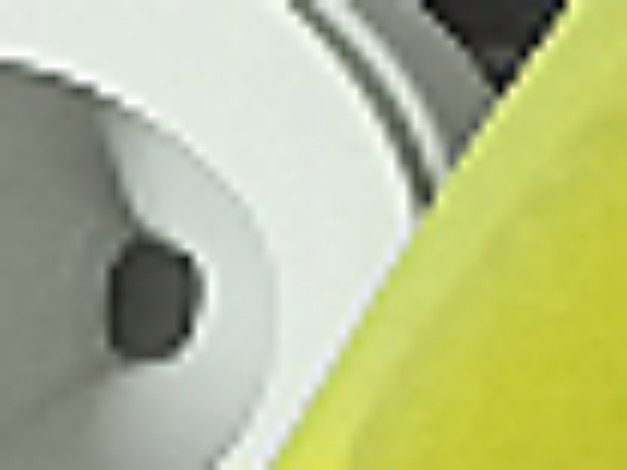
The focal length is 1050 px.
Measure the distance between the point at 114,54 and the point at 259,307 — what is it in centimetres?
29.1

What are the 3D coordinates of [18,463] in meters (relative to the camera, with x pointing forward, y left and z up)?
(0.671, 0.186, -0.145)

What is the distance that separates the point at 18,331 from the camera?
0.72 meters

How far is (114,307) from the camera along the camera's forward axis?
78.3cm

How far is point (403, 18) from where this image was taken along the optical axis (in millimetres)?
407

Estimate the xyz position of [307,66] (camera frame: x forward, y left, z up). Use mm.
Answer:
(379, 2, 61)

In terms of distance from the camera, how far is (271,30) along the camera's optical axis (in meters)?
0.39

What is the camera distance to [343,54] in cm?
38.1

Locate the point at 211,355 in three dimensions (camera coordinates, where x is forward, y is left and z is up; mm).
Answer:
(720, 69, -82)

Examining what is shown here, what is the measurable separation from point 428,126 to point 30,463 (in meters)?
0.43

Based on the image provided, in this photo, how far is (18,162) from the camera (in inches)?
27.61

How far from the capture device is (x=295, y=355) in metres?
0.37

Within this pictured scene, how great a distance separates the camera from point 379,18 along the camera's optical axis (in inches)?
15.58

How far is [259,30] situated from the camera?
395mm
